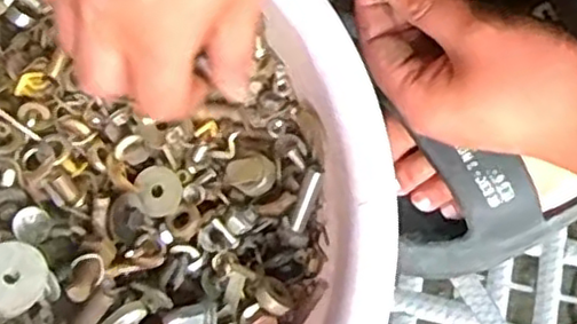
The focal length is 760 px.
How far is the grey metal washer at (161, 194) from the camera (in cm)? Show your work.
Endpoints: (158, 165), (158, 218)
Actual size ~ 2.6 cm
Size in pixels = 218 - 165 = 53 px
Distance from the camera = focal length * actual size / size in pixels = 760 * 2.6 / 53 = 37.3 cm
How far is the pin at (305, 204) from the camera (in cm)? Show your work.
Endpoints: (317, 167), (296, 232)
Actual size ~ 3.4 cm
Size in pixels = sqrt((317 - 296)**2 + (232 - 167)**2) = 68 px
Distance from the camera = focal length * actual size / size in pixels = 760 * 3.4 / 68 = 38.0 cm
